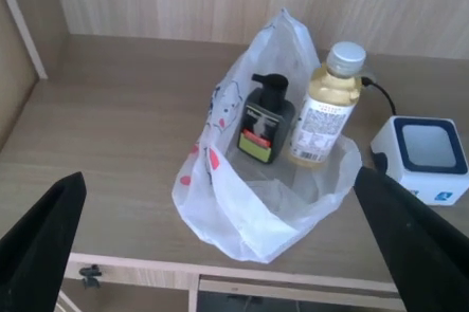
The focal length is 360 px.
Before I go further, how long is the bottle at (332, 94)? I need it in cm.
Approx. 17.4 centimetres.

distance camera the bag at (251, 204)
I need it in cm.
Approx. 38.4 centimetres.

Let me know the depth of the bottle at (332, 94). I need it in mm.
Approx. 417 millimetres.

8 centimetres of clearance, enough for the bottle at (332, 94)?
Yes.

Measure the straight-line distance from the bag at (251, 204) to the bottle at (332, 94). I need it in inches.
Approx. 6.7 inches.

